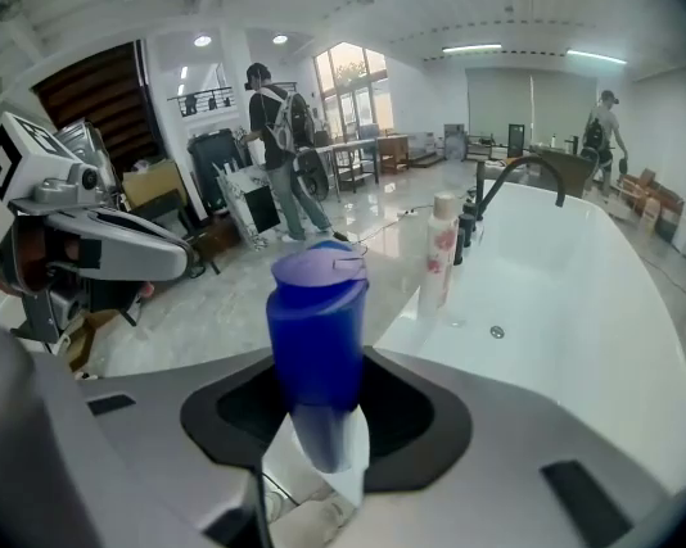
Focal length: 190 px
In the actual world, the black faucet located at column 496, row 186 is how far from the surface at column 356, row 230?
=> 1.48 metres
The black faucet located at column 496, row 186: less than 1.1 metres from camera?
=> yes
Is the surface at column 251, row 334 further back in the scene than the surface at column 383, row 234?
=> no
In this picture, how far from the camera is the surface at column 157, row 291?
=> 1.57 metres
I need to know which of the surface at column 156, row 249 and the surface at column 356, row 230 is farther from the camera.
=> the surface at column 356, row 230
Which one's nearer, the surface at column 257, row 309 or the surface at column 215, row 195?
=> the surface at column 257, row 309
